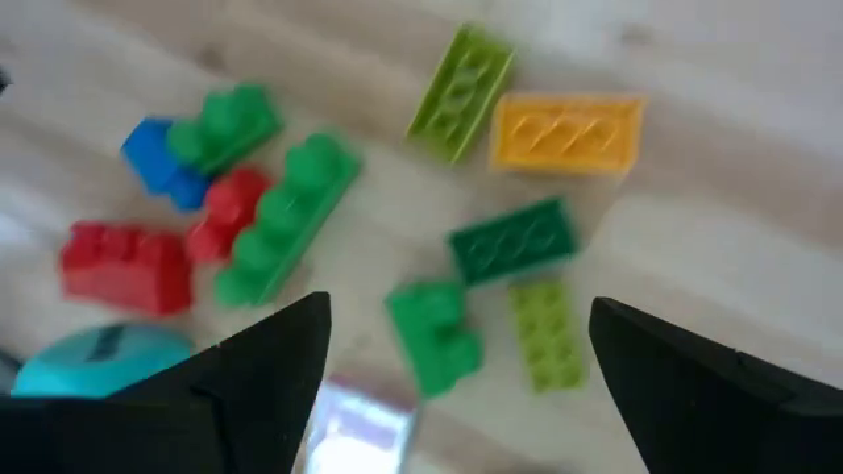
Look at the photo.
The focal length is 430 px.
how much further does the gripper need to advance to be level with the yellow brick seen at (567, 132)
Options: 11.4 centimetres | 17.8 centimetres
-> 11.4 centimetres
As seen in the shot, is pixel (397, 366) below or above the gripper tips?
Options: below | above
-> below
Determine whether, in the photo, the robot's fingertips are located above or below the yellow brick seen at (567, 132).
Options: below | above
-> below
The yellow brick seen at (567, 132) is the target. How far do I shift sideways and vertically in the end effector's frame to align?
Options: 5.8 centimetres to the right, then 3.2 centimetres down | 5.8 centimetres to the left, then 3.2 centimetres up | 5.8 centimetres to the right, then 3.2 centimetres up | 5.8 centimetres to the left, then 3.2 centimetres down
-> 5.8 centimetres to the right, then 3.2 centimetres up
